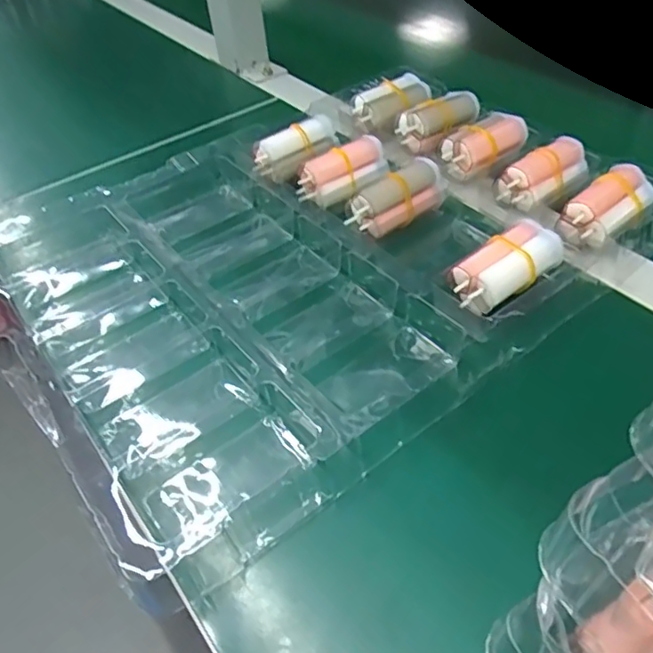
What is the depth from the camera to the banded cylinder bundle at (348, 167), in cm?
42.4
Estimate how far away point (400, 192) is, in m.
0.390
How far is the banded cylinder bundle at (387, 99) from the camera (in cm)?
49.3
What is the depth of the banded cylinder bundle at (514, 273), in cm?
34.2
